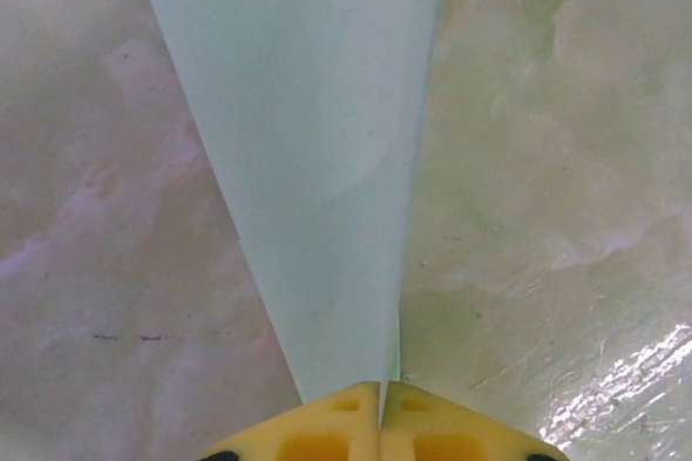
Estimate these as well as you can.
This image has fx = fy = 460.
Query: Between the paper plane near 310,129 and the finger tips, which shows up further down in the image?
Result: In the image, the finger tips appear further down.
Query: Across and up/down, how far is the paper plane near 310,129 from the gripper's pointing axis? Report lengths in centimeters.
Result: Shift 1.8 cm to the left and 4.0 cm up.
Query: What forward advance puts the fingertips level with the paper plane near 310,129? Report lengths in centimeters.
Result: The paper plane near 310,129: 4.1 cm.
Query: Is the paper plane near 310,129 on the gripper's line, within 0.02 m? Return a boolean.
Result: False
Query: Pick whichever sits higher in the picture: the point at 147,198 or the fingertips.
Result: In the picture, the point at 147,198 appears higher than the fingertips.
